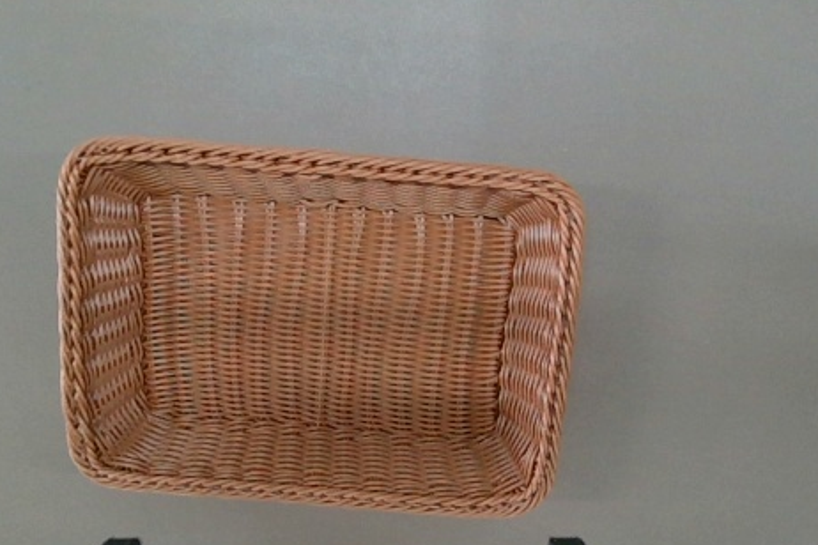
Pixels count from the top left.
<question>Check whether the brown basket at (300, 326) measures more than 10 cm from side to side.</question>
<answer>Yes</answer>
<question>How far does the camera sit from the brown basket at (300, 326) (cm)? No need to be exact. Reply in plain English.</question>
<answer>Relative to the camera, the brown basket at (300, 326) sits at a depth of 51 cm.</answer>
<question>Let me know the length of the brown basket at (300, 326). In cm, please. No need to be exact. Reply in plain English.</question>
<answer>The maximum extent of the brown basket at (300, 326) is roughly 34 cm.</answer>
